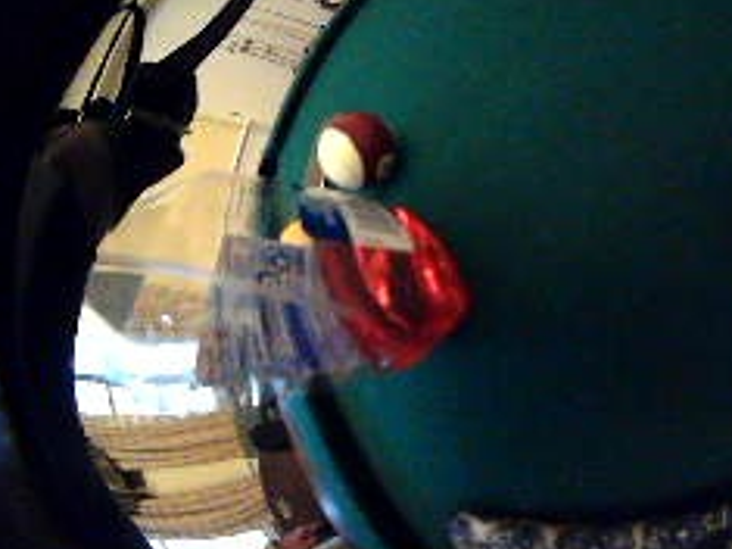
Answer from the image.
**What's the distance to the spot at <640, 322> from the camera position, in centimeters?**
approx. 6.1cm

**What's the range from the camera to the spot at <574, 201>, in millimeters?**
approx. 88mm

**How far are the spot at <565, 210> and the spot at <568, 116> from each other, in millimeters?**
approx. 54mm

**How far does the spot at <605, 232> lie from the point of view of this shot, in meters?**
approx. 0.076m

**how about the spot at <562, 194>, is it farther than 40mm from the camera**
yes

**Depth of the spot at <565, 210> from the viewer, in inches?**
approx. 3.6in

